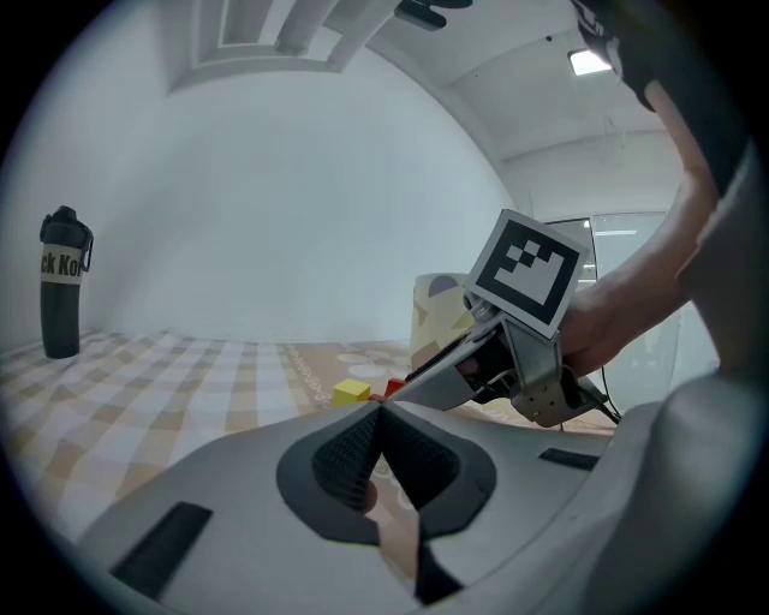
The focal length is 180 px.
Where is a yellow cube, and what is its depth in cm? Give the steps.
Location: (351, 390)
Endpoints: (332, 395), (369, 387)
Span in pixels = sqrt((369 - 332)**2 + (395 - 387)**2) = 38 px
True span ~ 3.8 cm
Distance from the camera = focal length * true span / span in pixels = 180 * 3.8 / 38 = 18.0 cm
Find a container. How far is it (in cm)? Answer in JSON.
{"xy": [435, 314], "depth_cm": 31.2}
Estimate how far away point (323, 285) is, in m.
0.499
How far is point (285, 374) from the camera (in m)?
0.251
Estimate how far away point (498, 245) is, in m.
0.102
